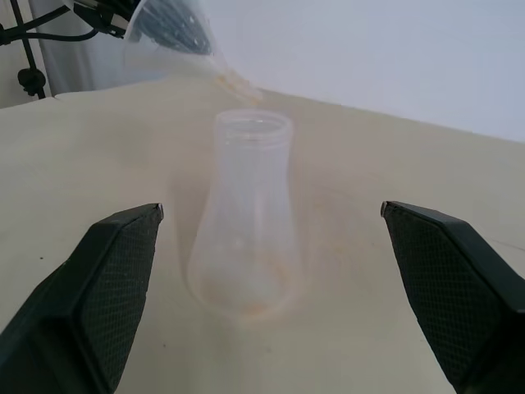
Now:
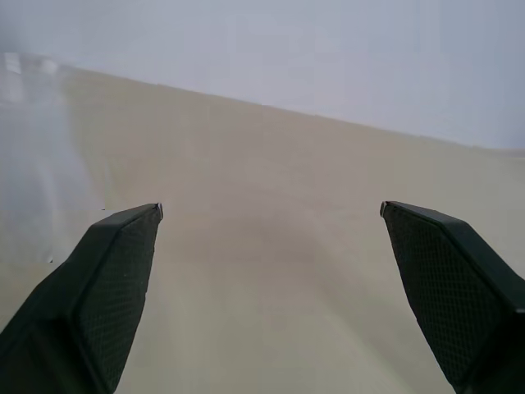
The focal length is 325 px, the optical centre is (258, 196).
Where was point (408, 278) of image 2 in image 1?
on the gripper
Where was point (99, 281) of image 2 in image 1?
on the gripper
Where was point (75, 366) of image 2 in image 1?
on the gripper
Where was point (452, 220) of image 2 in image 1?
on the gripper
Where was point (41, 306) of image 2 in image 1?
on the gripper
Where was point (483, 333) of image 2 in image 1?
on the gripper
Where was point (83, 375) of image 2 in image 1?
on the gripper
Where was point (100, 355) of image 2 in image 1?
on the gripper
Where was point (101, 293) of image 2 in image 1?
on the gripper
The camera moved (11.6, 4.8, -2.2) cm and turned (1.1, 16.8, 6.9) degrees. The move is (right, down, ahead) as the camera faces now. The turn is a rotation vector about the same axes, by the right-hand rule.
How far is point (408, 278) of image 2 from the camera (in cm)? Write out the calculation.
Same point in image 1: it moves with the camera, so can't triangulate
Estimated depth ≈ 8.6 cm
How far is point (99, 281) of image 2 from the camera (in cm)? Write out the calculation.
Same point in image 1: it moves with the camera, so can't triangulate
Estimated depth ≈ 6.2 cm
